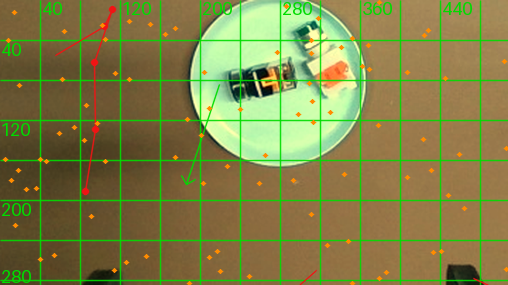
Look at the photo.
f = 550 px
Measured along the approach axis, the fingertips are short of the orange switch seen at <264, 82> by 39.9 centimetres.
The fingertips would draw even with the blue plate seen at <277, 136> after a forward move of 43.4 centimetres.
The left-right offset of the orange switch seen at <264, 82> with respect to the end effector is 4.9 centimetres to the left.
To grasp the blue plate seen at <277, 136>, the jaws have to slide left.
